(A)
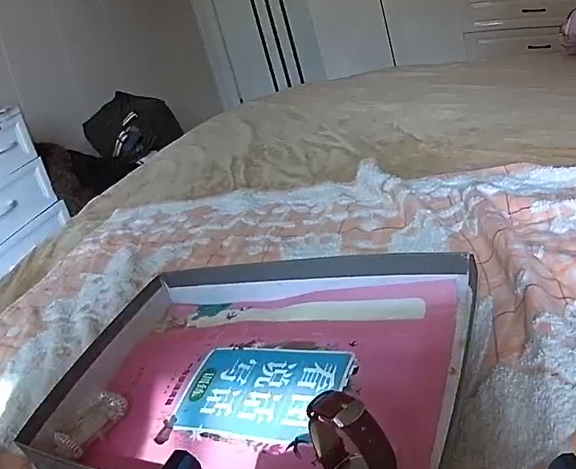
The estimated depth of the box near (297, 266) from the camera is 41.9 centimeters.
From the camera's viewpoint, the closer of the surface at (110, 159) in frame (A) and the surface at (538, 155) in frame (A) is the surface at (538, 155) in frame (A).
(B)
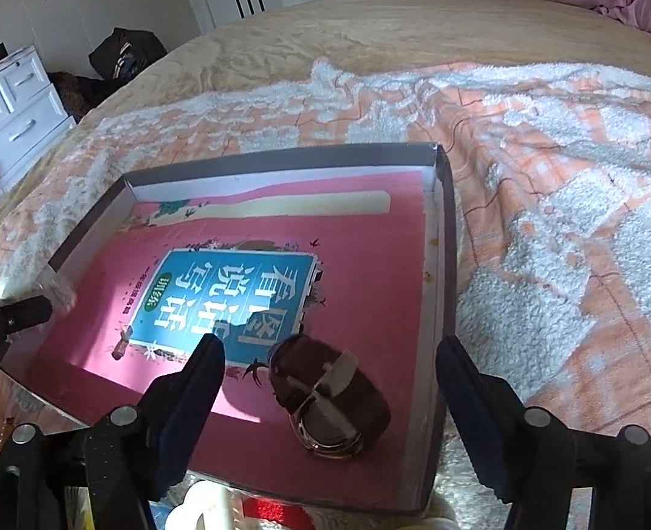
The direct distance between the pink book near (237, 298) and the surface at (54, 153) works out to 68.9 centimeters.
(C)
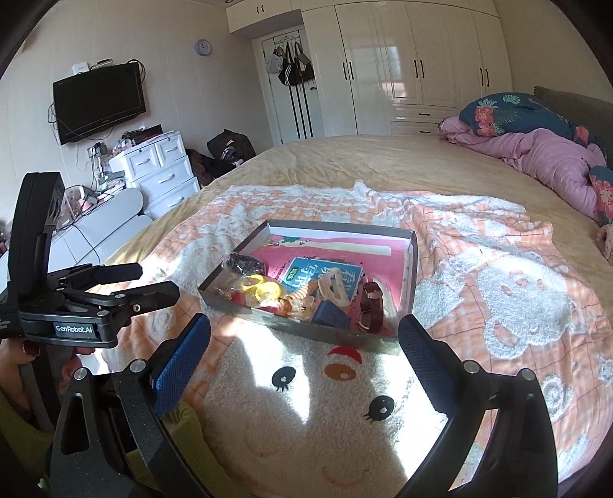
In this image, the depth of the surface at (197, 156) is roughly 169.4 centimeters.
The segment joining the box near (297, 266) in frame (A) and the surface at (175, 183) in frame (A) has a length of 60.4 centimeters.
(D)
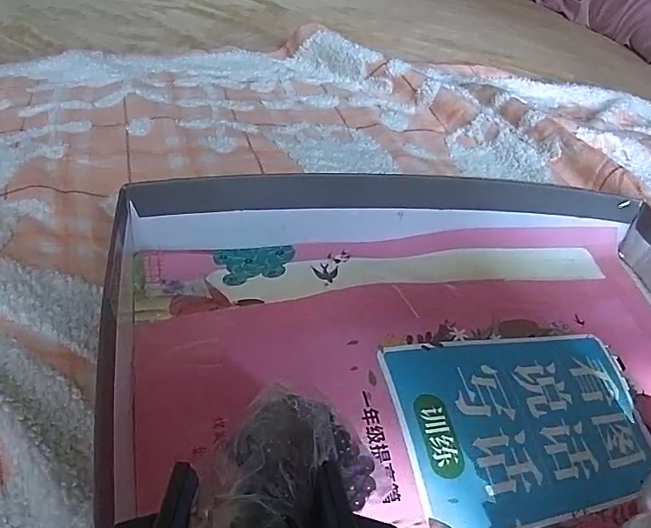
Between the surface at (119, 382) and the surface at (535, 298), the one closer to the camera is the surface at (119, 382).
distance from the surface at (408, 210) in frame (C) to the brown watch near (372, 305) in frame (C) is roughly 32.0 centimeters
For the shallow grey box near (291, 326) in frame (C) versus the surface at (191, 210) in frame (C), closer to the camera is the shallow grey box near (291, 326) in frame (C).
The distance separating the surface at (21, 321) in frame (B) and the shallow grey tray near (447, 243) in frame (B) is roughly 26.5 centimeters.
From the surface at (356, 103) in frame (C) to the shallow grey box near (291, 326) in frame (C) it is 269.3 centimeters.
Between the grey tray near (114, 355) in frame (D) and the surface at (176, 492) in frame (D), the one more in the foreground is the surface at (176, 492) in frame (D).
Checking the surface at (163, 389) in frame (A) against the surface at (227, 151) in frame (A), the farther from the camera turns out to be the surface at (227, 151) in frame (A).
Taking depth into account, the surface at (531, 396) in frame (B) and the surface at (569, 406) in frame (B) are 2.0 centimeters apart.
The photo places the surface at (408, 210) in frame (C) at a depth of 47.3 centimeters.
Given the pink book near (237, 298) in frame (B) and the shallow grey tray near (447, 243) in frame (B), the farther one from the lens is the pink book.
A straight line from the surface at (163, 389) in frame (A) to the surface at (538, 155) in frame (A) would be 52.7 centimeters long.
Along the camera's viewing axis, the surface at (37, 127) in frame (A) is 205.7 centimeters out.
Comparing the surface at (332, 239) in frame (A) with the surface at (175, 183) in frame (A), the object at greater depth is the surface at (175, 183) in frame (A).
